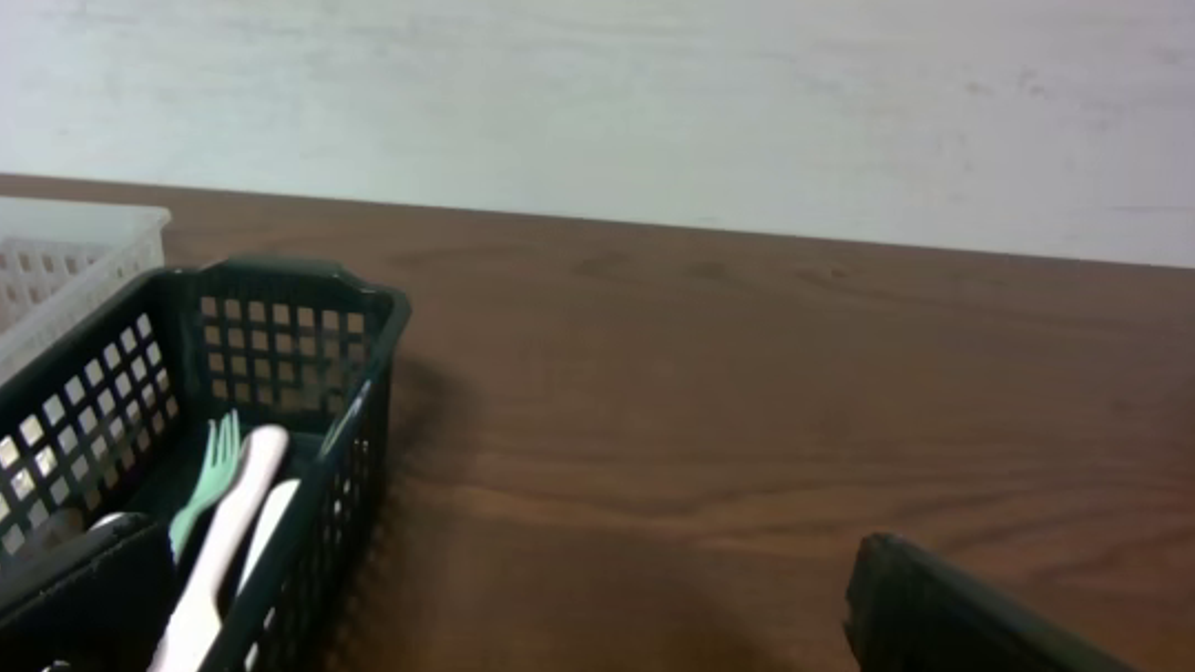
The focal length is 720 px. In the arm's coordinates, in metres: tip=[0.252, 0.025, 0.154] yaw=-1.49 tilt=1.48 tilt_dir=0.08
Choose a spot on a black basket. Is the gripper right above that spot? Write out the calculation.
Black basket: pixel (282, 322)
Spot straight below the gripper: below the picture
Offset right in the picture ≈ -0.115 m
Offset up in the picture ≈ 0.246 m
Picture right, in the arm's axes = (cos(yaw), sin(yaw)) = (cos(-1.49), sin(-1.49)) = (0.081, -0.997)
Picture up, in the arm's axes = (-sin(yaw), cos(yaw)) = (0.997, 0.081)
Move = offset right · picture right + offset up · picture up = -0.115 · (0.081, -0.997) + 0.246 · (0.997, 0.081) = (0.236, 0.135) m
Goal = tip + move = (0.252, 0.025) + (0.236, 0.135) = (0.488, 0.160) m
Length of the move = √(0.236² + 0.135²) = 0.272 m
Lined up (within 0.02 m)? 0.272 ≥ 0.02, so no
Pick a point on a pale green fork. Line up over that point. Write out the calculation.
Pale green fork: pixel (207, 475)
Spot straight below the gripper: below the picture
Offset right in the picture ≈ -0.141 m
Offset up in the picture ≈ 0.186 m
Picture right, in the arm's axes = (cos(yaw), sin(yaw)) = (cos(-1.49), sin(-1.49)) = (0.081, -0.997)
Picture up, in the arm's axes = (-sin(yaw), cos(yaw)) = (0.997, 0.081)
Move = offset right · picture right + offset up · picture up = -0.141 · (0.081, -0.997) + 0.186 · (0.997, 0.081) = (0.174, 0.156) m
Goal = tip + move = (0.252, 0.025) + (0.174, 0.156) = (0.426, 0.181) m
Length of the move = √(0.174² + 0.156²) = 0.234 m
Lined up before moving (within 0.02 m)? 0.234 ≥ 0.02, so no
